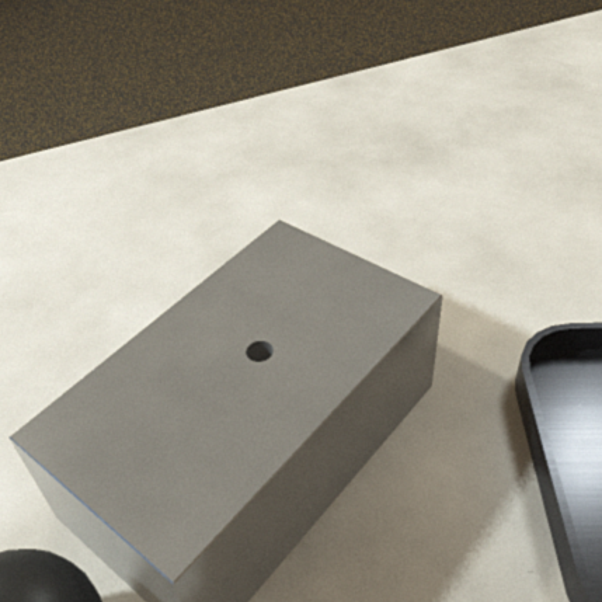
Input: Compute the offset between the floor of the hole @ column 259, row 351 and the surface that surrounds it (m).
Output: 0.008 meters
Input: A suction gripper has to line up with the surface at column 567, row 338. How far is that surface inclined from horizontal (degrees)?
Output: 90 deg
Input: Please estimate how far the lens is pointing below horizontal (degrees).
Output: 45 deg
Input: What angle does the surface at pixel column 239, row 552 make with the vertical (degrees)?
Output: 0 deg
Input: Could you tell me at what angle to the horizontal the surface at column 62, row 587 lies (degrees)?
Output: 49 deg
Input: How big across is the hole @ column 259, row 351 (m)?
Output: 0.010 meters
